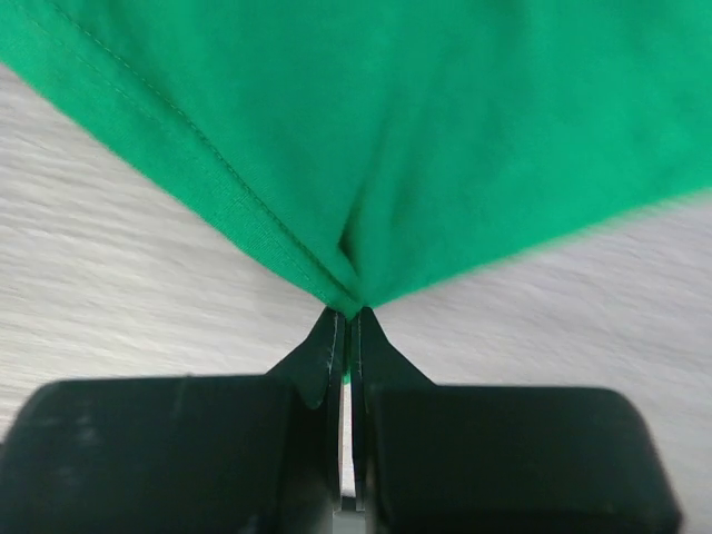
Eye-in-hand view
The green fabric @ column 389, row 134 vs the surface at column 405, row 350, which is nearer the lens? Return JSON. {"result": "green fabric @ column 389, row 134"}
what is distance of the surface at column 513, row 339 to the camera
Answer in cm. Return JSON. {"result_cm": 16}
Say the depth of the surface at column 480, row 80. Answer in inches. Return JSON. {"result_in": 5}
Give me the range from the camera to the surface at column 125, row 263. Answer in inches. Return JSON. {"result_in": 6}
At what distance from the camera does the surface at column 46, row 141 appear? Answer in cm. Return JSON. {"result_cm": 12}
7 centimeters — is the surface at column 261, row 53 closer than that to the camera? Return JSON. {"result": false}
